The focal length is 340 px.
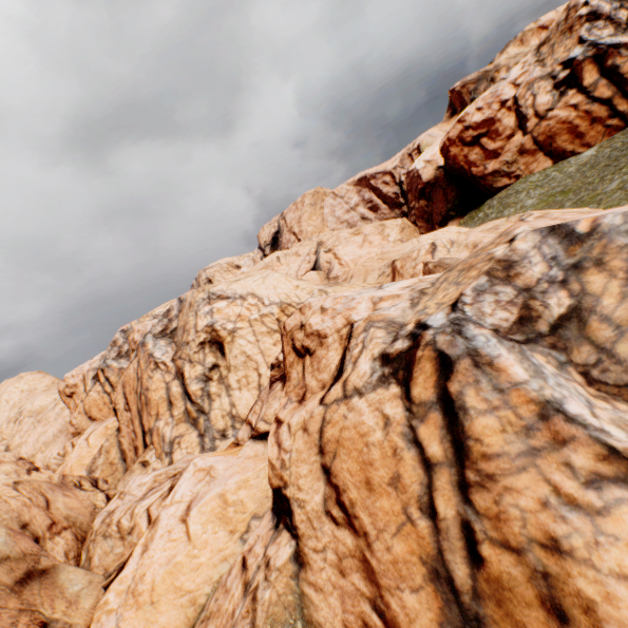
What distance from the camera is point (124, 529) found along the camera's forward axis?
1310 centimetres

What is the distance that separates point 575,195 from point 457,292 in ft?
94.1

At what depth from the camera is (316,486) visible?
26.5 feet

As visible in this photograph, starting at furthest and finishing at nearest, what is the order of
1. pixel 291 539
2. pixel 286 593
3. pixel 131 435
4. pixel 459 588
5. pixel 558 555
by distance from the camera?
pixel 131 435 > pixel 291 539 > pixel 286 593 > pixel 459 588 > pixel 558 555

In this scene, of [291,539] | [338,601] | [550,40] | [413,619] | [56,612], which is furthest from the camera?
[550,40]

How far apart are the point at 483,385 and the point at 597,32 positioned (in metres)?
46.7

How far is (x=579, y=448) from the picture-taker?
4.59m

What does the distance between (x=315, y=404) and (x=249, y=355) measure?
15926 millimetres

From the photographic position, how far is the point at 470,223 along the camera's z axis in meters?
41.6

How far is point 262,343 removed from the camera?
24146 mm

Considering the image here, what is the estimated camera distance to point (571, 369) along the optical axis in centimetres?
577

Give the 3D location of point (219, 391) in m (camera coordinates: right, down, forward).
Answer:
(-6.82, 5.50, 24.03)

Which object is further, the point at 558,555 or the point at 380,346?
the point at 380,346

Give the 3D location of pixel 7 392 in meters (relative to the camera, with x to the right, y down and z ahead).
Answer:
(-45.66, 11.62, 49.43)

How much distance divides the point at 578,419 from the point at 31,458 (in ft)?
173

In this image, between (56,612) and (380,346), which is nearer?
(380,346)

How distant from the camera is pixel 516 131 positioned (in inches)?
1534

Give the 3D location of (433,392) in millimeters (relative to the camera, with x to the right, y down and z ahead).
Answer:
(2174, 1428, 6244)

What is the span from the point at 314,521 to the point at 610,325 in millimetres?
7144

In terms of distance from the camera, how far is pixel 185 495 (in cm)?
1248

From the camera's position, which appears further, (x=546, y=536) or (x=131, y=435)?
(x=131, y=435)

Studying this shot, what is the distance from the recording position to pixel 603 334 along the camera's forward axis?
18.5 ft

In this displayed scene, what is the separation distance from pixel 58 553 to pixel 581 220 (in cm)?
2015
